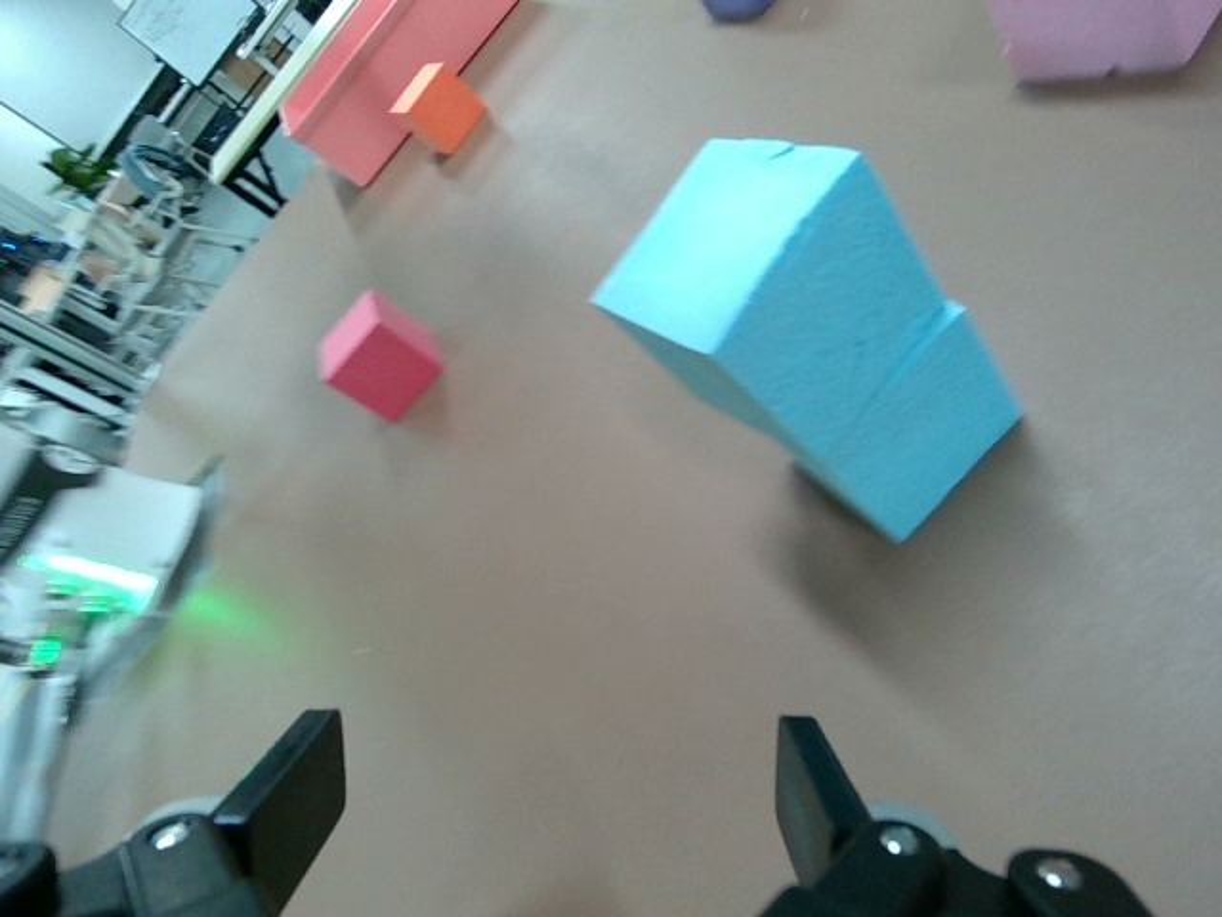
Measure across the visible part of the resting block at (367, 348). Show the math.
Real span ≈ 8.1 cm
Edges: (336, 323), (421, 391)
Span in pixels = √((421 - 336)² + (391 - 323)²) = 109 px
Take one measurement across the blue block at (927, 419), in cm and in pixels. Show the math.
Real span ≈ 6.3 cm
Edges: (846, 502), (990, 357)
Span in pixels = √((990 - 846)² + (502 - 357)²) = 204 px
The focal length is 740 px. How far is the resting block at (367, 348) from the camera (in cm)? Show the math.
Distance from the camera = focal length × real span / span in pixels = 740 × 8.1 / 109 = 55.0 cm
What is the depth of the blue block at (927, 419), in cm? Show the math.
Distance from the camera = focal length × real span / span in pixels = 740 × 6.3 / 204 = 22.9 cm
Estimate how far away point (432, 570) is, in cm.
42.7
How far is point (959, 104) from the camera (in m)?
0.333
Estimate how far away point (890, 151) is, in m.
0.347
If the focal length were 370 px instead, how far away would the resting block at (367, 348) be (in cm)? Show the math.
Distance from the camera = focal length × real span / span in pixels = 370 × 8.1 / 109 = 27.5 cm
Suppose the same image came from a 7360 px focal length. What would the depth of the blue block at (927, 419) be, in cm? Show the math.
Distance from the camera = focal length × real span / span in pixels = 7360 × 6.3 / 204 = 227.3 cm
